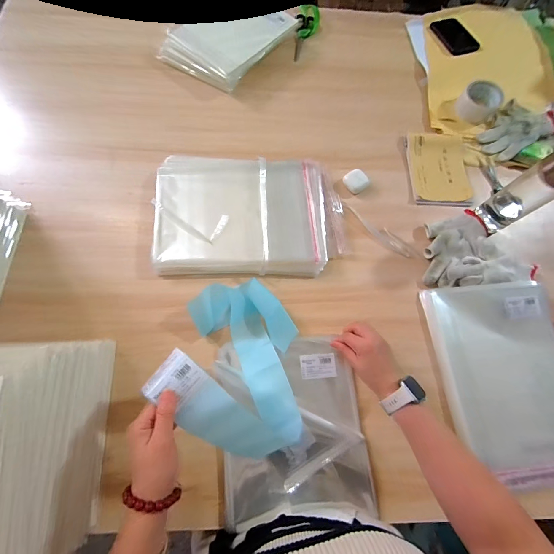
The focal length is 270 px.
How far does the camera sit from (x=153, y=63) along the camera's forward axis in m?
0.669

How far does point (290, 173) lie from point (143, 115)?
1.211 feet

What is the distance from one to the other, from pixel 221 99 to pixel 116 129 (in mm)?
251

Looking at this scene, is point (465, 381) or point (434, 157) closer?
point (465, 381)

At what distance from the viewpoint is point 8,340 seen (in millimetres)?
471

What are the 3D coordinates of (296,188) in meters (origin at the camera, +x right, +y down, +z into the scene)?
(0.040, -0.183, 0.566)

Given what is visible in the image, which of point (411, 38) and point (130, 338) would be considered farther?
point (411, 38)

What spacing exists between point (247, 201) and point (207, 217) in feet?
0.277

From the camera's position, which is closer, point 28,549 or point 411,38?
point 28,549

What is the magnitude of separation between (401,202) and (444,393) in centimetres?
38.6

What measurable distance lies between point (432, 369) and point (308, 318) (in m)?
0.240

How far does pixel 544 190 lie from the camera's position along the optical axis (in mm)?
450

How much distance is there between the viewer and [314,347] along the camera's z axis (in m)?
0.487

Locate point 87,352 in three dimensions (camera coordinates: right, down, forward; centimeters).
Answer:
(-28.2, 11.2, 40.9)

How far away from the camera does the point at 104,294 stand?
0.509 metres

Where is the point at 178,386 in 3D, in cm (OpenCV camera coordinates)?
(-11.7, 13.0, 32.5)

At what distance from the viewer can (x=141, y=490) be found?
28.0 cm

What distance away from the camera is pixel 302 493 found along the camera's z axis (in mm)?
481

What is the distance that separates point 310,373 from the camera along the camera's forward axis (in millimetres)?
477

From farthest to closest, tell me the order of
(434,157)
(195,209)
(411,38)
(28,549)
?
(411,38)
(434,157)
(195,209)
(28,549)

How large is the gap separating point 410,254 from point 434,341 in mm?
174

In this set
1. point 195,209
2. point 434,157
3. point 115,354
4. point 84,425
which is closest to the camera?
point 84,425

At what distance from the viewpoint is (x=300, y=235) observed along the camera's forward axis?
532 millimetres
